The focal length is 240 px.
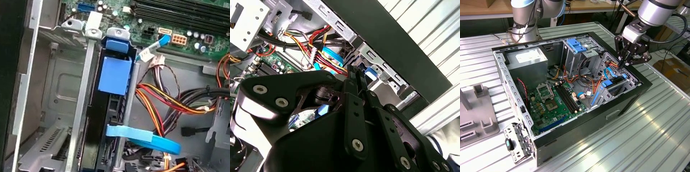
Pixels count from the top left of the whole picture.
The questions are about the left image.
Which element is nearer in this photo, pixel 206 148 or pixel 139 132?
pixel 139 132

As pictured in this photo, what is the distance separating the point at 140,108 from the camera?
33.9 centimetres

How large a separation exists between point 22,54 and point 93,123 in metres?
0.073

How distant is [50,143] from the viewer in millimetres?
255

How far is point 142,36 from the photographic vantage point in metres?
0.315

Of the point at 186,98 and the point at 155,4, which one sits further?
the point at 155,4

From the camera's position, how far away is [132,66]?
0.615 feet

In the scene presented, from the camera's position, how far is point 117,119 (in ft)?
0.608

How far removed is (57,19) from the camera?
0.310 metres

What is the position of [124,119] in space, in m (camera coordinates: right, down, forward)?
(0.007, 0.027, 0.189)

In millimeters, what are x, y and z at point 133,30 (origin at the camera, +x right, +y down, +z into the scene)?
(24, -73, 313)

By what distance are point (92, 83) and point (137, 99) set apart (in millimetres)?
159

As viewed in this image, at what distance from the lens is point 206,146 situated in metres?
0.347

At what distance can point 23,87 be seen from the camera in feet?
0.547

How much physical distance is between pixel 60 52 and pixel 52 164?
0.167m

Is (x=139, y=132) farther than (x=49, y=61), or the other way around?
(x=49, y=61)

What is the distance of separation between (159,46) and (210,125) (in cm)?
15.3

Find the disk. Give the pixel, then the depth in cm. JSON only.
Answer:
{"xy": [112, 119], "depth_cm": 18.3}
